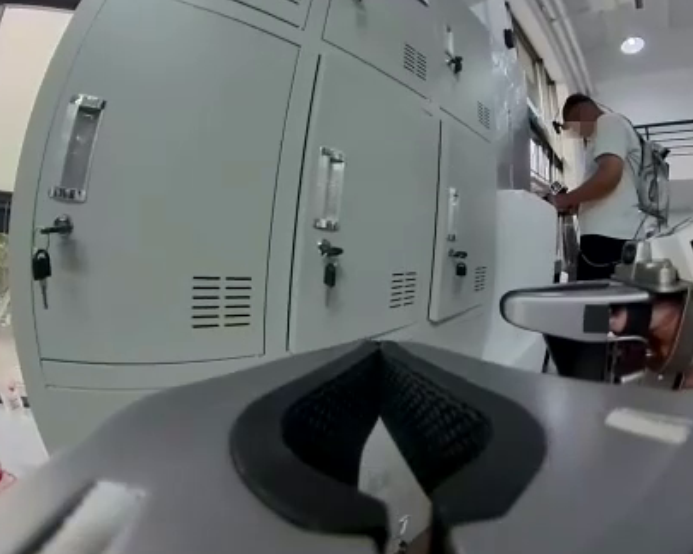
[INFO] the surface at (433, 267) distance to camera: 501 millimeters
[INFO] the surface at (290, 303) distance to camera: 345 millimeters
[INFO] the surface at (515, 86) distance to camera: 773 millimeters
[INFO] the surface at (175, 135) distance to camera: 228 millimeters
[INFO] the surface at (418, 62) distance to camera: 392 millimeters
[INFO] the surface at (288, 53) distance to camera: 266 millimeters
